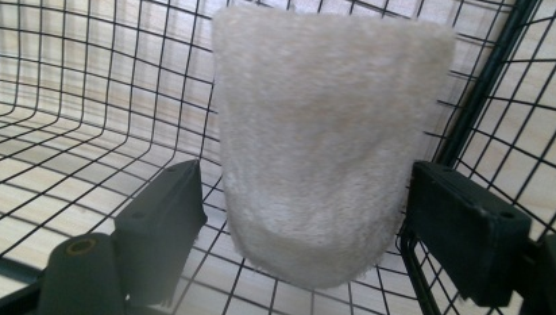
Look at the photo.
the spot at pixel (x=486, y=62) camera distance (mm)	114
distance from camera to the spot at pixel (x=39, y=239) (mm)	187
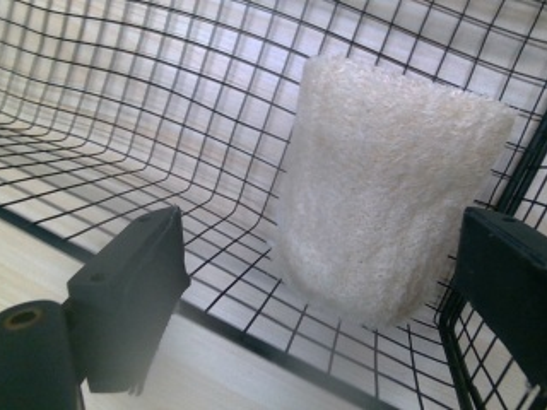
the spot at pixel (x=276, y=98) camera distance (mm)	172
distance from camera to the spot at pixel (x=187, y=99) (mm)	187
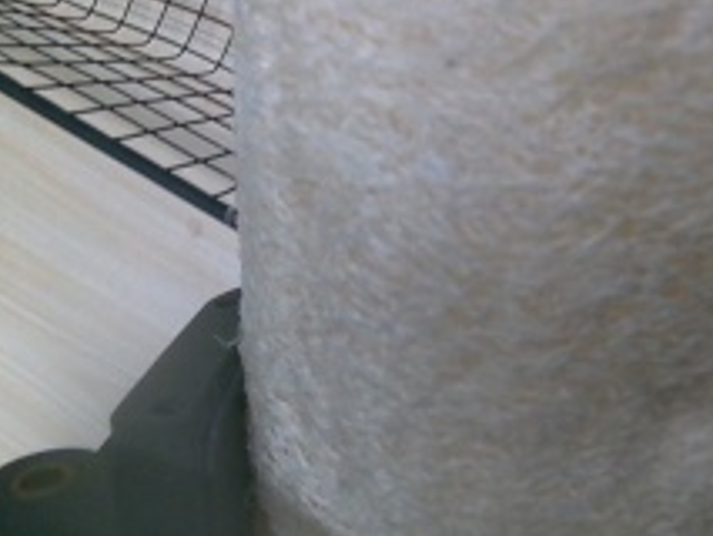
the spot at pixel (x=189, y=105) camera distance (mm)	253
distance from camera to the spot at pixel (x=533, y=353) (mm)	54
